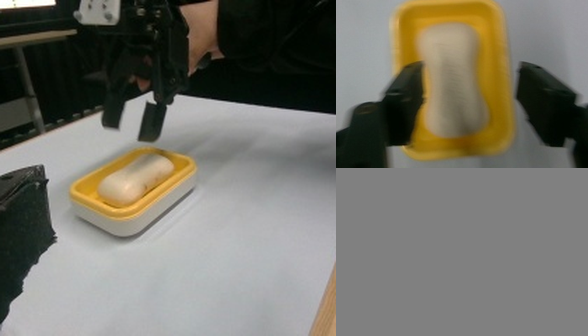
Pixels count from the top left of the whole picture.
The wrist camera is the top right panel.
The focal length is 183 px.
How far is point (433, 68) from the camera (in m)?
0.142
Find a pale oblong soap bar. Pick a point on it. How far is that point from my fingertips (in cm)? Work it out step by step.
Where the fingertips would meet: pixel (466, 77), depth ~ 11.2 cm
Pale oblong soap bar: pixel (452, 77), depth ~ 13.9 cm
Ahead = object depth - fingertip depth = 13.9 - 11.2 = 2.7 cm
Right of the fingertips ~ -0.8 cm
Down from the fingertips ~ 0.2 cm
Straight-line distance = sqrt(ahead**2 + right**2 + down**2) = sqrt(2.7**2 + (-0.8)**2 + 0.2**2) = 2.8 cm
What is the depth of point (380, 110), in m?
0.065
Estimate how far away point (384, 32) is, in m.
0.184
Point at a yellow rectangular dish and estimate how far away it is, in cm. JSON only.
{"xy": [401, 29], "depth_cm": 15.3}
